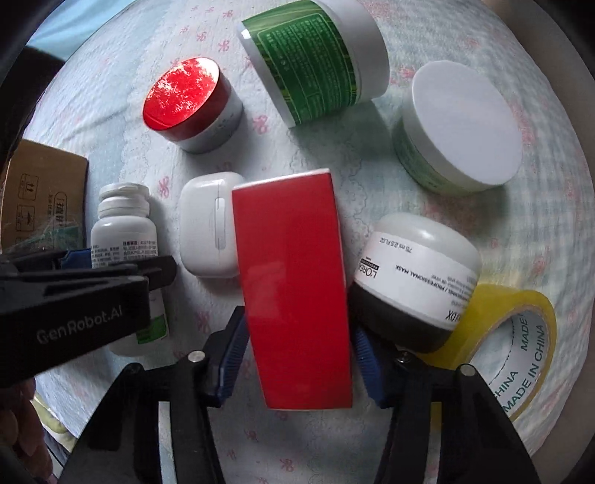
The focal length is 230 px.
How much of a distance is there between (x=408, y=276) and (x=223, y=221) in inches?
3.31

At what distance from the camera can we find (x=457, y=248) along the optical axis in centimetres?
6.9

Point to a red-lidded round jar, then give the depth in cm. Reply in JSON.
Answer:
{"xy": [192, 104], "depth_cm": 8.6}

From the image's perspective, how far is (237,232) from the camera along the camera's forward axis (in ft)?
0.306

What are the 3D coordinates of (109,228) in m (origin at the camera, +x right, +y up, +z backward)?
(-0.101, 0.014, -0.090)

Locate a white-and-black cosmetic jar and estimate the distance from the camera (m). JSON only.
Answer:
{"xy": [413, 283], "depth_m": 0.074}

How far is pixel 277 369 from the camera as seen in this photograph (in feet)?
0.316

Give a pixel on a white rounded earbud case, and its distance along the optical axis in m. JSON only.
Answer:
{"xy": [208, 231], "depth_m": 0.105}

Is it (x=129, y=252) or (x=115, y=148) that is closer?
(x=129, y=252)

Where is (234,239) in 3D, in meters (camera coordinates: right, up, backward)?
(-0.029, 0.007, -0.104)

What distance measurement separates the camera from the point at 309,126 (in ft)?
0.376

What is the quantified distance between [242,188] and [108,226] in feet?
0.260

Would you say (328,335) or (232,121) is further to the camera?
(232,121)

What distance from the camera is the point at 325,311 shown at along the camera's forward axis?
0.091 meters

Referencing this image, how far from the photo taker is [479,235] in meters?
0.101

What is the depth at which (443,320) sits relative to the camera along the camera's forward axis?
2.74 inches

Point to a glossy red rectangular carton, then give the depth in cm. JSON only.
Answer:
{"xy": [294, 290], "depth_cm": 9.2}

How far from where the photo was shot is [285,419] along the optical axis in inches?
4.90

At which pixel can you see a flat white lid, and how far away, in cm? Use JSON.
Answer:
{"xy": [457, 130], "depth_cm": 6.7}

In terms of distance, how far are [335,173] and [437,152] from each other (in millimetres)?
56

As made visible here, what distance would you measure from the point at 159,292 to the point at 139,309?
0.166ft

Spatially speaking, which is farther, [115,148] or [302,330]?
[115,148]
